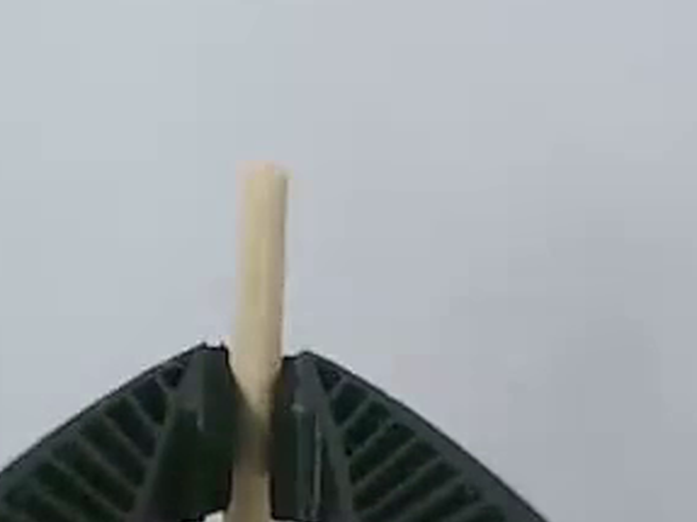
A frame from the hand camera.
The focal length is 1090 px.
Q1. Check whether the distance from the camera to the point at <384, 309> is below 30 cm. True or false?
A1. false

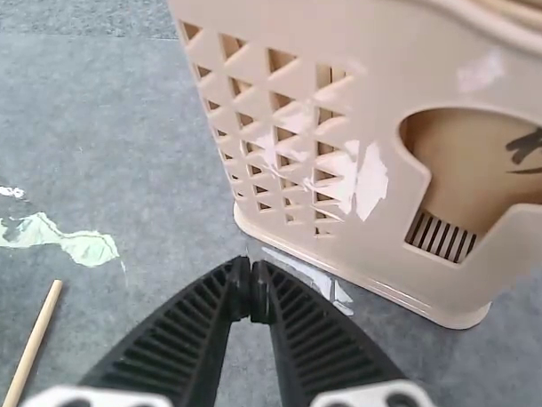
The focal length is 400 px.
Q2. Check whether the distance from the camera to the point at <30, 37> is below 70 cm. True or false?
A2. true

